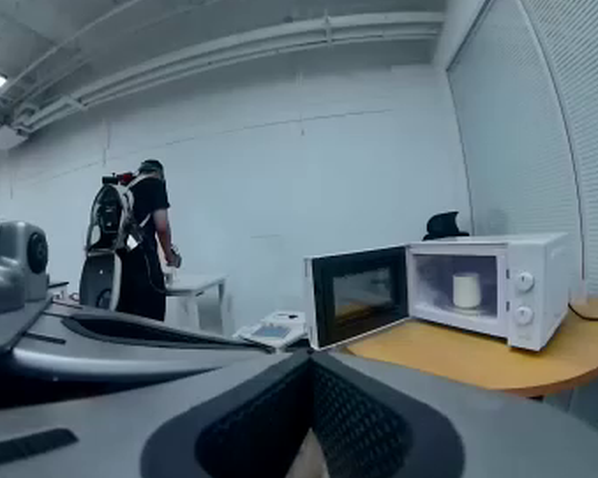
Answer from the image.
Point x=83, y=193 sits 3.014 metres from the camera.
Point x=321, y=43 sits 2.103 metres from the camera.
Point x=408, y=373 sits 0.087 metres from the camera.
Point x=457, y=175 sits 2.094 metres from the camera.
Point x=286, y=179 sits 2.535 metres from the camera.
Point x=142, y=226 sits 1.696 metres from the camera.
